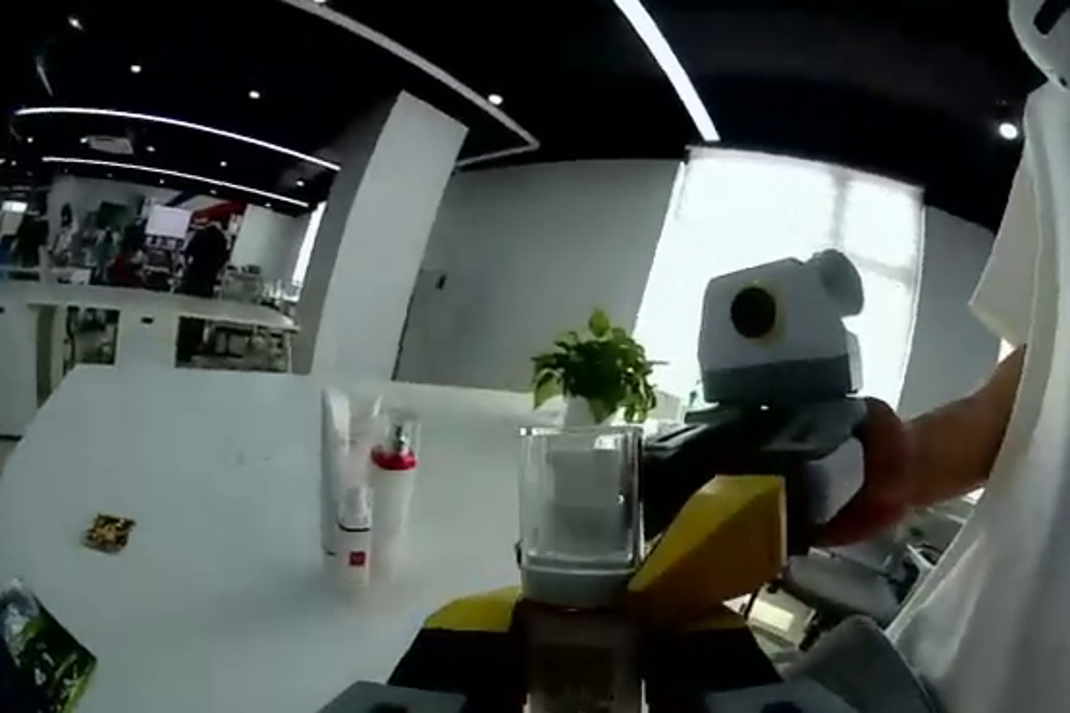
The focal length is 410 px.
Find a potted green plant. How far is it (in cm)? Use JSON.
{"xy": [602, 369], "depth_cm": 111.5}
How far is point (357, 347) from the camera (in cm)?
247.2
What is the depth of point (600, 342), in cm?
116.1
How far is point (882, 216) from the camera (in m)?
1.86
